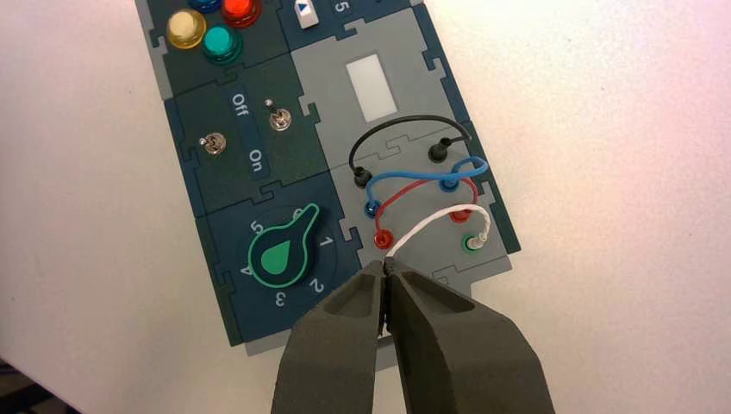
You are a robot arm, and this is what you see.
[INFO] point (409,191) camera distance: 26 cm.
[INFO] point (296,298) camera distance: 26 cm.
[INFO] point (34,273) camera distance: 38 cm.
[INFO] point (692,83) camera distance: 34 cm.
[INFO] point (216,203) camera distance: 28 cm.
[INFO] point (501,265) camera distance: 25 cm.
